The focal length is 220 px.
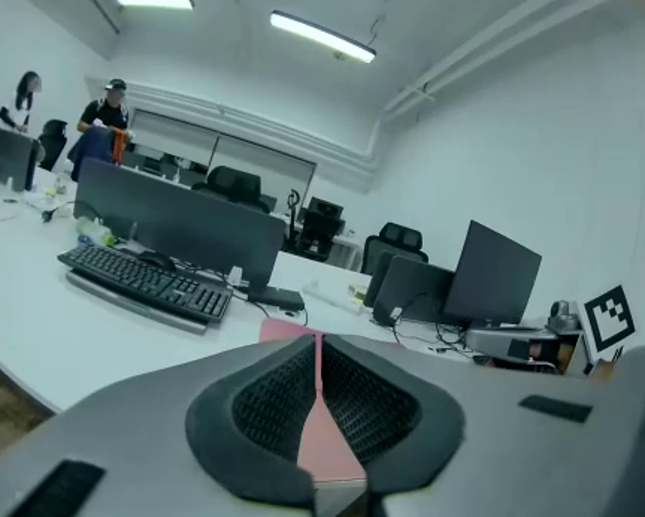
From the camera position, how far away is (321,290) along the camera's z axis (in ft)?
2.935

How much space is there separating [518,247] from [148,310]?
51.07 inches

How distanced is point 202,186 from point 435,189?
7.237ft

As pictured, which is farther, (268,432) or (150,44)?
(150,44)

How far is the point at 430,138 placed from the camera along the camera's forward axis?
7.933 ft

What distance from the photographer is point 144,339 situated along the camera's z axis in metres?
0.354

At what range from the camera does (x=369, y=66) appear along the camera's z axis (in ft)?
8.431

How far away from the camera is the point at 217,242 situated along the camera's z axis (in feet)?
2.287

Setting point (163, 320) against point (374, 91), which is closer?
point (163, 320)

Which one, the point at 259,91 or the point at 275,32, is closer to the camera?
the point at 275,32

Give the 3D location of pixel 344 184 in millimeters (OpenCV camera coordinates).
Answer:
(379, -1268, 3723)

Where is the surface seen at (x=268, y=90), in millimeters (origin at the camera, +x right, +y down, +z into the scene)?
(-876, -2660, 2935)

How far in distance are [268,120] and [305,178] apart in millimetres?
1224

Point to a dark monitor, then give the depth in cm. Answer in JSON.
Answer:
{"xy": [176, 233], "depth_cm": 66.5}

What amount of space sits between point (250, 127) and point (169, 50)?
215.8 centimetres

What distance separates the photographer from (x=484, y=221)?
1544 millimetres

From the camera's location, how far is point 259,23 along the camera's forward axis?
2060mm

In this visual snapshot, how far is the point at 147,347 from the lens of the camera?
1.124 feet
